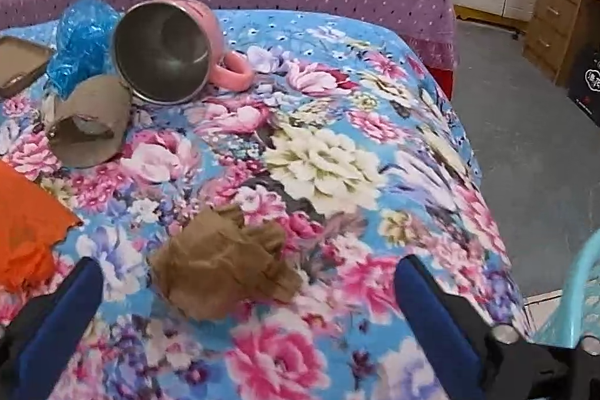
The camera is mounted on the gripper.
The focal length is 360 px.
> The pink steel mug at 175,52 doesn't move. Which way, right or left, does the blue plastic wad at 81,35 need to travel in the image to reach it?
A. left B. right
B. right
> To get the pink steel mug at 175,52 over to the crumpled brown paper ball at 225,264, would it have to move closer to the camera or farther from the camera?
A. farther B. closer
B. closer
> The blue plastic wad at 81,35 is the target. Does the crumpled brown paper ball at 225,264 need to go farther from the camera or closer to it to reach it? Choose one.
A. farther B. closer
A. farther
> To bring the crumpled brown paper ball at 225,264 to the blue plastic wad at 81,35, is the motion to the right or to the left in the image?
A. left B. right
A. left
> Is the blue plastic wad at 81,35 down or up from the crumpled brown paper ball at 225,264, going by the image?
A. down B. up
B. up
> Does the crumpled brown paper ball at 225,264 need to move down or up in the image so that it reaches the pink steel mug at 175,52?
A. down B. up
B. up
